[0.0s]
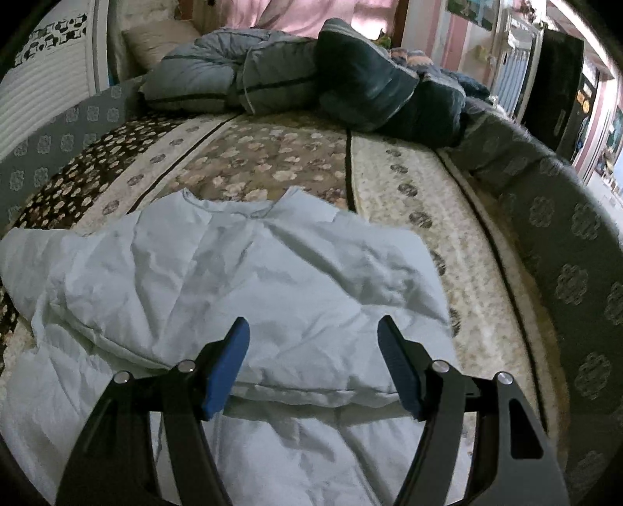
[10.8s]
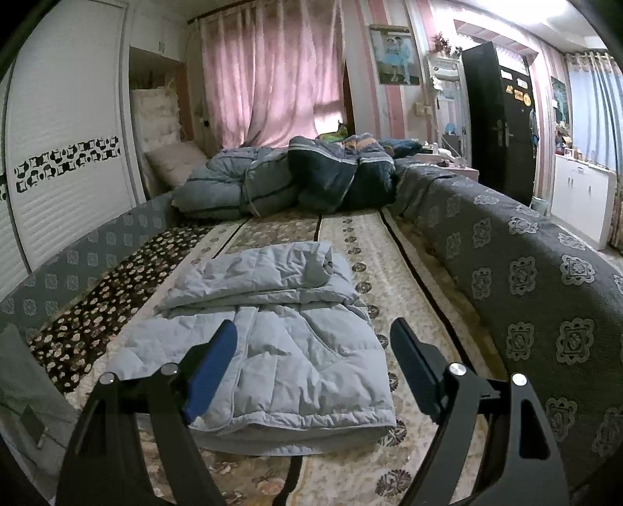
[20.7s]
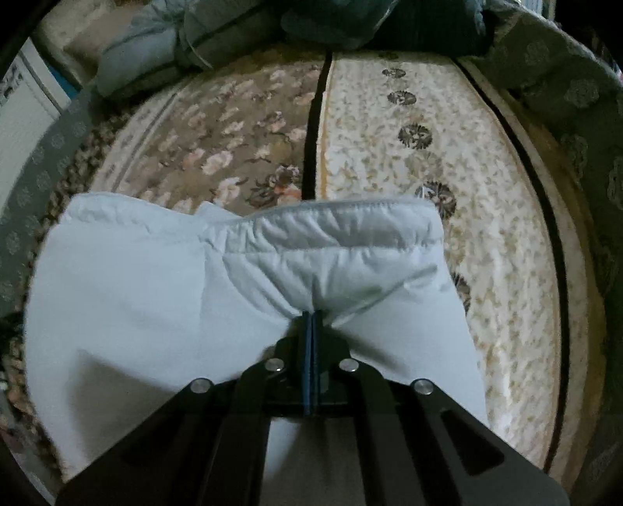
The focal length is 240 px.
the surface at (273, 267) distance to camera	13.4 cm
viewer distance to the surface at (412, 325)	10.9 cm
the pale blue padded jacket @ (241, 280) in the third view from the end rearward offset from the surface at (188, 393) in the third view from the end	11.4 cm
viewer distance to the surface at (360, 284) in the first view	21.2 cm
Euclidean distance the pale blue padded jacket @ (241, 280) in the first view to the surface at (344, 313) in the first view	8.6 cm
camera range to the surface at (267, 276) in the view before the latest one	54.8 cm
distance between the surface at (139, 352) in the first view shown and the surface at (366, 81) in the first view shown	80.7 cm
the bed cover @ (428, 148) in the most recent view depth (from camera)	25.2 cm
